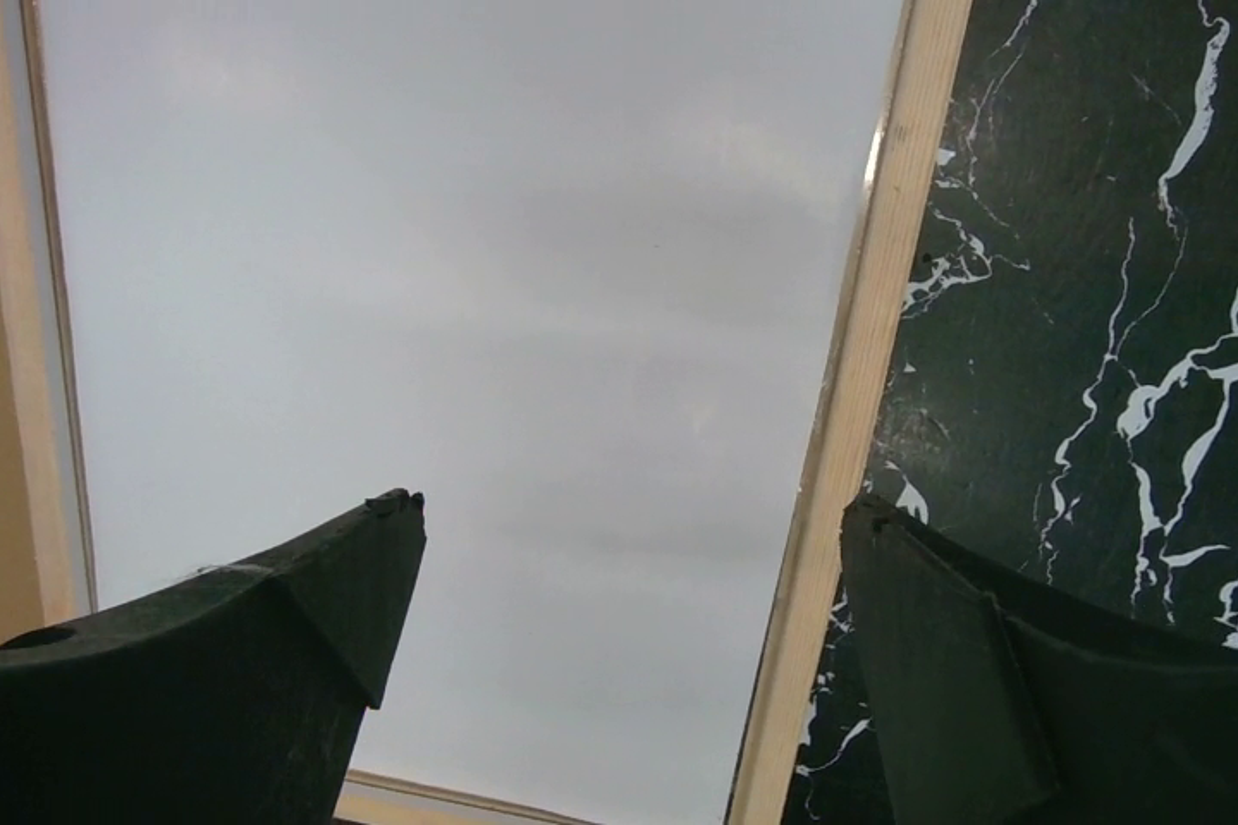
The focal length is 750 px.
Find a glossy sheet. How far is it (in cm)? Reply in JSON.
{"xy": [458, 222], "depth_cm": 27.7}
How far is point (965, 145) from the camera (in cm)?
25.1
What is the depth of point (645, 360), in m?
0.285
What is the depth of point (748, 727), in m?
0.324
